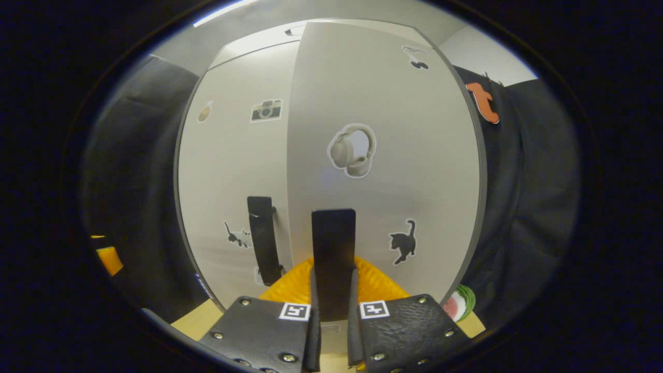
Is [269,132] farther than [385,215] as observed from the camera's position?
Yes

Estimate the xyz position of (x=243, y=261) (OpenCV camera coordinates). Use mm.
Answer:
(-138, 125, 208)

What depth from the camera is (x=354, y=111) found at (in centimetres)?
14.8

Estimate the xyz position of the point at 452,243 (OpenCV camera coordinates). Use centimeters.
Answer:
(16.5, 8.3, 17.3)

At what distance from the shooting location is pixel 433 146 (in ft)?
0.51

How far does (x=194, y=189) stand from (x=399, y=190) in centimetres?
30.2

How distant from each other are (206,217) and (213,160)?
102 mm

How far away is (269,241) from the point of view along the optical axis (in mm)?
173

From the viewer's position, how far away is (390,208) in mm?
161

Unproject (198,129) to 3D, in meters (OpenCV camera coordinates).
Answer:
(-0.234, -0.120, 0.199)

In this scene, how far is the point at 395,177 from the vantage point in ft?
0.52

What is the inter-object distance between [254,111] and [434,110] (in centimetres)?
23.8

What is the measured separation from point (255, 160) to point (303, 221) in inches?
4.52

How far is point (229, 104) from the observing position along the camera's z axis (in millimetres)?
193

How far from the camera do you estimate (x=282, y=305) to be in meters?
0.06

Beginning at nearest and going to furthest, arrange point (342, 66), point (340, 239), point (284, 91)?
point (340, 239)
point (342, 66)
point (284, 91)

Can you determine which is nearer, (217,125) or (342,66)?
(342,66)

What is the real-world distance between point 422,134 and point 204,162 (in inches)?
12.03

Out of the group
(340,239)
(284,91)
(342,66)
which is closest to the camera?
(340,239)

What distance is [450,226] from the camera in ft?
0.55

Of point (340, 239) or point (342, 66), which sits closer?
point (340, 239)

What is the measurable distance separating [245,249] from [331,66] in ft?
0.97

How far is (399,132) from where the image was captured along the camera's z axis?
0.502 feet
